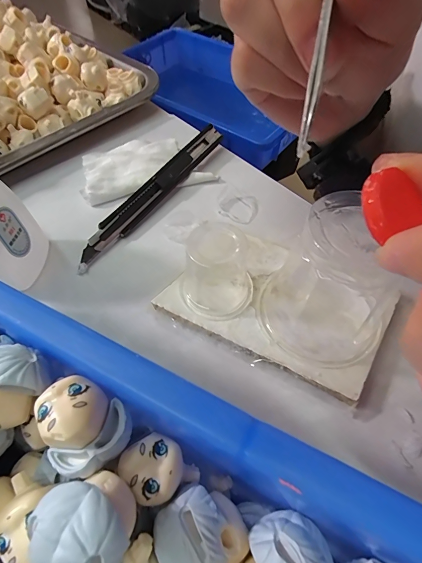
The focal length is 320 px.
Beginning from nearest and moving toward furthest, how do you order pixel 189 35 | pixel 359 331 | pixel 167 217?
pixel 359 331 < pixel 167 217 < pixel 189 35

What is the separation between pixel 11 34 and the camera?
281mm

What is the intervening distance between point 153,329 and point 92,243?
69 mm

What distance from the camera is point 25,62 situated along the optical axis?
0.27 metres

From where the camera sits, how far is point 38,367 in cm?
9.6

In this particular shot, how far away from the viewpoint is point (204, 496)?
9.0cm

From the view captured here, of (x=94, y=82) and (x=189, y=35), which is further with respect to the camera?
(x=189, y=35)

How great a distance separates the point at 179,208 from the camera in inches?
8.81

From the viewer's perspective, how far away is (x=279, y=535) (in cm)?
8.4

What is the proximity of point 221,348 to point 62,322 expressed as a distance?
0.274 ft

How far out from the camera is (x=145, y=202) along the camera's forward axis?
214 mm

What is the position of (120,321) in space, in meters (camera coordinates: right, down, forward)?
(-0.049, 0.022, 0.171)

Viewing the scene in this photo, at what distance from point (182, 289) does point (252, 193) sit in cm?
9.9

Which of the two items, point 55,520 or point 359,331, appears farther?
point 359,331

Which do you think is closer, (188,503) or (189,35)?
(188,503)

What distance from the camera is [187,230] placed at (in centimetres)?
20.9

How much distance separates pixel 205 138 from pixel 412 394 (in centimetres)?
21.3

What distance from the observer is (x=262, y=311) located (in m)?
0.17

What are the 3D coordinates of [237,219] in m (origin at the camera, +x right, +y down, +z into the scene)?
(0.018, -0.041, 0.217)

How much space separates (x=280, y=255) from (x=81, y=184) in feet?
0.51

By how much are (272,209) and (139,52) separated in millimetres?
601

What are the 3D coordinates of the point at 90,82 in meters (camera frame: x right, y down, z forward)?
(-0.101, -0.166, 0.274)

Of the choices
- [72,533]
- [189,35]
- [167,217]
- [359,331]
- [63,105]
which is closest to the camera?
[72,533]
